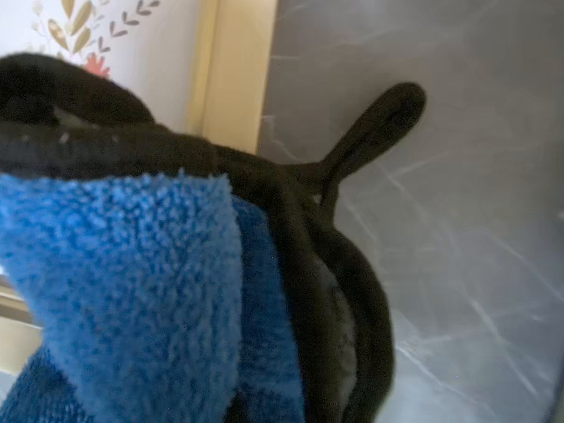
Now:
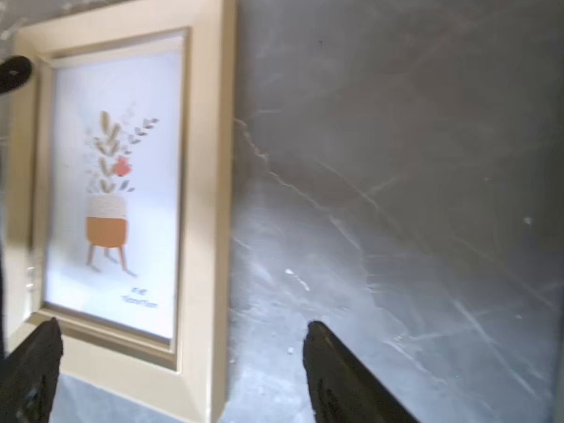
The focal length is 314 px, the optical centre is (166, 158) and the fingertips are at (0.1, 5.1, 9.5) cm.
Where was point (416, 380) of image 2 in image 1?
[420, 386]
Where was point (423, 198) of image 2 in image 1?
[458, 183]
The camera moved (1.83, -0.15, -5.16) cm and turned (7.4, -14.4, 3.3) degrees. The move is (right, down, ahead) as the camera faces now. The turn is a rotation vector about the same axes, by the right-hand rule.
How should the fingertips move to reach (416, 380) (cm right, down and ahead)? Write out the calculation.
In image 1: (420, 386)
Lens distortion: small
Corrected for the turn = (420, 386) rotated by (-7.4, 14.4, -3.3) degrees = (668, 526)
Shift in x = 668 - 416 = 252 px
Pixels from centre = 668 - 166 = 502 px
Depth = (focal length · move right - pixels from centre · move ahead) / shift = (314 · 1.83 - 502 · (-5.16)) / 252 = (574.62 - (-2590.32)) / 252 = 3164.94 / 252 = 12.6 cm
Right of the camera ≈ 10.1 cm
Down from the camera ≈ 8.4 cm
From the fingertips = (right, down, depth) - fingertips = (10.1, 8.4, 12.6) - (0.1, 5.1, 9.5) = (10.0, 3.3, 3.1) cm
Between the fingers? no
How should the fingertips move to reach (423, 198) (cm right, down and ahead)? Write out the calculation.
In image 1: (458, 183)
Lens distortion: small
Corrected for the turn = (458, 183) rotated by (-7.4, 14.4, -3.3) degrees = (667, 215)
Shift in x = 667 - 423 = 244 px
Pixels from centre = 667 - 166 = 501 px
Depth = (focal length · move right - pixels from centre · move ahead) / shift = (314 · 1.83 - 501 · (-5.16)) / 244 = (574.62 - (-2585.16)) / 244 = 3159.78 / 244 = 12.9 cm
Right of the camera ≈ 10.5 cm
Down from the camera ≈ 1.5 cm
From the fingertips = (right, down, depth) - fingertips = (10.5, 1.5, 12.9) - (0.1, 5.1, 9.5) = (10.4, -3.6, 3.4) cm
Between the fingers? no
